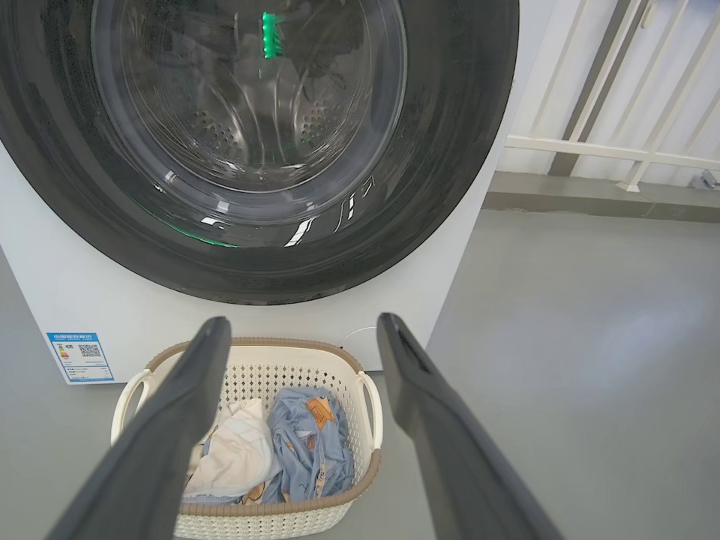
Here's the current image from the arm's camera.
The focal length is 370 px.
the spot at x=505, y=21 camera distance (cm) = 31.5
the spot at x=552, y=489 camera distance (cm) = 55.6
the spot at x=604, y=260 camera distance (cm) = 118.3
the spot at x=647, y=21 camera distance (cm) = 122.8
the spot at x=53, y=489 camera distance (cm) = 41.5
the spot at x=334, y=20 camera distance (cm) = 35.1
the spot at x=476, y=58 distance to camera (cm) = 33.7
